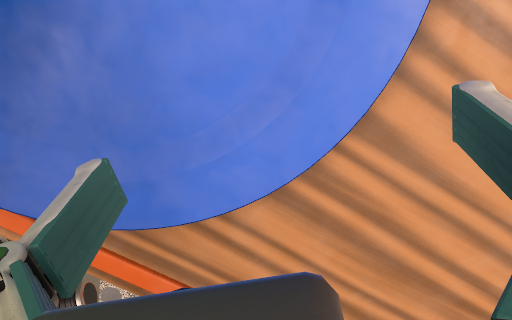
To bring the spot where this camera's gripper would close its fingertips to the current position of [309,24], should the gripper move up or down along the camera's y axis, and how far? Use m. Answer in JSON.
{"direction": "up", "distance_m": 0.099}

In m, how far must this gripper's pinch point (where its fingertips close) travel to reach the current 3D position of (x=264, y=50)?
0.174

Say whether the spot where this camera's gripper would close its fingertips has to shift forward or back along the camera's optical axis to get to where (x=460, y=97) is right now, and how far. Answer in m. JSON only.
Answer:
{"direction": "back", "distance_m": 0.023}

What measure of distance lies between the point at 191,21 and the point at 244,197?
16.2cm

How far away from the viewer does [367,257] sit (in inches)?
17.02

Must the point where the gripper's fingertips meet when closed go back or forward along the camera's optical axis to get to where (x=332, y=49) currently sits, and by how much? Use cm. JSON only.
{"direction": "forward", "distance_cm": 14.1}

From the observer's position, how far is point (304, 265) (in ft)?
1.447

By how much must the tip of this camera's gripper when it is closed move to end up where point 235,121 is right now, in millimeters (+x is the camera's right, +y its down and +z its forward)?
(-26, -28, 180)

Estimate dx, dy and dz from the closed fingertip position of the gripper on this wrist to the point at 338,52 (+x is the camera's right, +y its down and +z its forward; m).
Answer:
(0.056, -0.078, 0.141)

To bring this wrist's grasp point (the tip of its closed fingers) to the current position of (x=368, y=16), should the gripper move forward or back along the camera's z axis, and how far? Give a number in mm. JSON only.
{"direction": "forward", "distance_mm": 127}

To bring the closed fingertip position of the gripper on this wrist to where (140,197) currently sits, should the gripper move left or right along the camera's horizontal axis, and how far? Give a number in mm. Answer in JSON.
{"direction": "left", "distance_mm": 118}

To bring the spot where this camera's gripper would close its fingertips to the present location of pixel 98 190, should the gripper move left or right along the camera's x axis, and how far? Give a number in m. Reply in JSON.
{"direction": "left", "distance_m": 0.073}

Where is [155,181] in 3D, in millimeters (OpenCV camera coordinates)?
(-94, 20, 377)

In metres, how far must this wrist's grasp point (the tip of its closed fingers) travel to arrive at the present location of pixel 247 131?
0.181

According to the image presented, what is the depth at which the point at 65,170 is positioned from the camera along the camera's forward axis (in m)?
0.378

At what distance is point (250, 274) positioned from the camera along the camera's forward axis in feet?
1.477

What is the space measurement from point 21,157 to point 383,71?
1.078 ft

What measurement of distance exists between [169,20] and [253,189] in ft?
0.533

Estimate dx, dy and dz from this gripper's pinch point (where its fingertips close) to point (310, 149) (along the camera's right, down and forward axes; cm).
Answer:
(4.0, -0.4, 18.1)

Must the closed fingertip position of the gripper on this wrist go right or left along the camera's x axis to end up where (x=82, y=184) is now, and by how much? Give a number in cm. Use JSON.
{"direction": "left", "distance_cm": 7.6}
